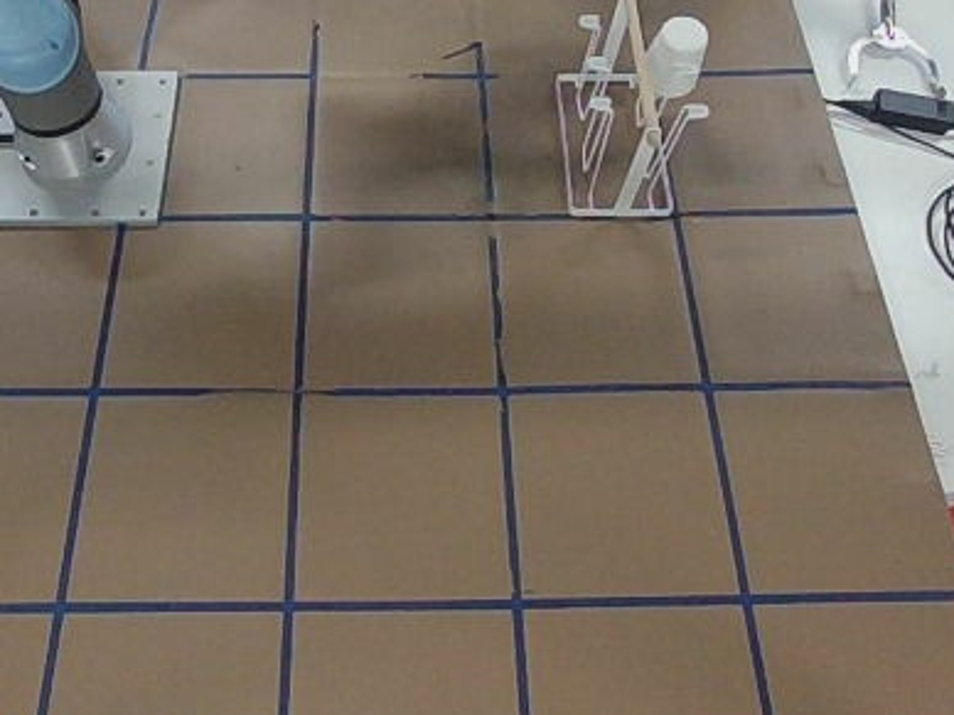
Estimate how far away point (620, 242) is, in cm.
115.6
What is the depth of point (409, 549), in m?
0.976
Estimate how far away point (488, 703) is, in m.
0.896
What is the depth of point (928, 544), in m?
0.968
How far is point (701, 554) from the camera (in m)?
0.966
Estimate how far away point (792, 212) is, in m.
1.177
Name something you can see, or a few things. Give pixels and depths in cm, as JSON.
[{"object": "white ikea cup", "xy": [677, 55], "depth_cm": 112.0}, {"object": "black power adapter", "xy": [903, 109], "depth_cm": 132.8}, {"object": "white wire cup rack", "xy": [618, 138], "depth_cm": 123.7}]
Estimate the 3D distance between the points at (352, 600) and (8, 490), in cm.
40.2
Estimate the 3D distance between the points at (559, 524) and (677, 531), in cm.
12.6
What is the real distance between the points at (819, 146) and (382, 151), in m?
0.594
